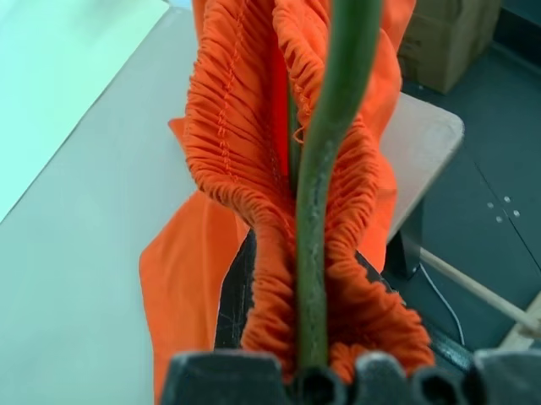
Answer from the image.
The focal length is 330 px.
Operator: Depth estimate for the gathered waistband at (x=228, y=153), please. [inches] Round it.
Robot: 4 in
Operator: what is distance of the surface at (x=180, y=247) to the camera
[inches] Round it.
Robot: 11 in
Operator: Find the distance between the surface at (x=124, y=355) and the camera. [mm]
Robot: 300 mm
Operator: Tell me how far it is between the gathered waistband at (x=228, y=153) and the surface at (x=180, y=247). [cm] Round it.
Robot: 19 cm
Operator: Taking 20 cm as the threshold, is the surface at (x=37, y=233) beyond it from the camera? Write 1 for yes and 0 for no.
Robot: 1
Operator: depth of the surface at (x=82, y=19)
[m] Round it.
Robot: 0.56 m
